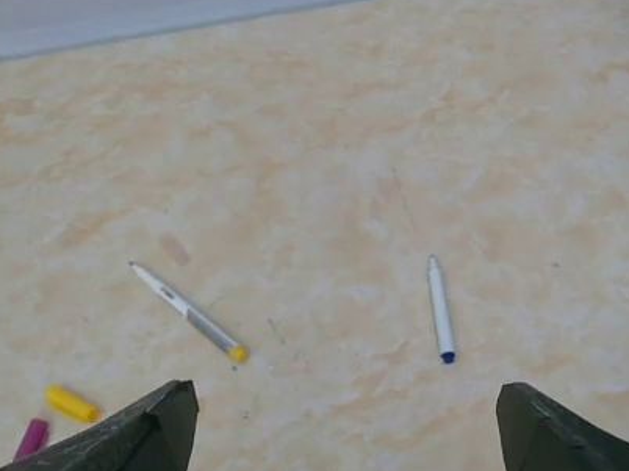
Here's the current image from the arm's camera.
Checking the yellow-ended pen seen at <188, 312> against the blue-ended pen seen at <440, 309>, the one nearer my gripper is the blue-ended pen.
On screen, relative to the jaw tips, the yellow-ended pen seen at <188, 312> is higher.
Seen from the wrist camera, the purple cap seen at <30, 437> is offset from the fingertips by 0.221 metres to the left.
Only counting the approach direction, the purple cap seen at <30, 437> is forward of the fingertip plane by 0.118 metres.
